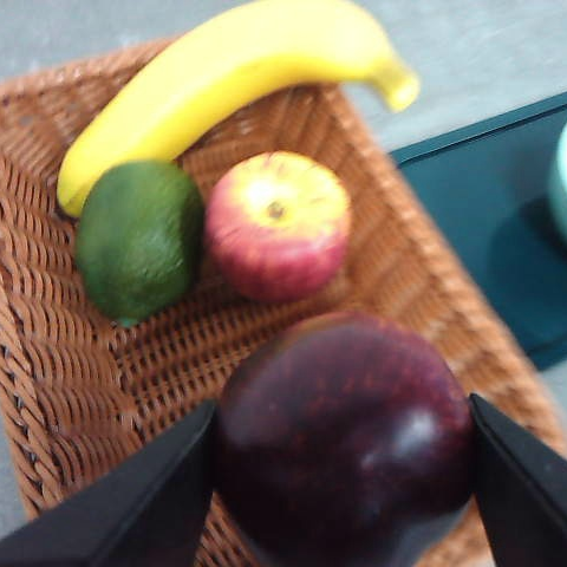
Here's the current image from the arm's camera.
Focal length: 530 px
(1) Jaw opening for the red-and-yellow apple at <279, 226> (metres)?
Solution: 0.066 m
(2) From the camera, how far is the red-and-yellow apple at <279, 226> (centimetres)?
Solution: 23.9 cm
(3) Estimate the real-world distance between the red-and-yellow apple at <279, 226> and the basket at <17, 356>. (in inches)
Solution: 4.6 in
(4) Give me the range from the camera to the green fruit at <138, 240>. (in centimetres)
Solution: 24.2 cm
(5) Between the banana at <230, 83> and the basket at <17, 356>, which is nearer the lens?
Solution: The basket
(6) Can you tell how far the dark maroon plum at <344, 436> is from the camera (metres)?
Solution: 0.098 m
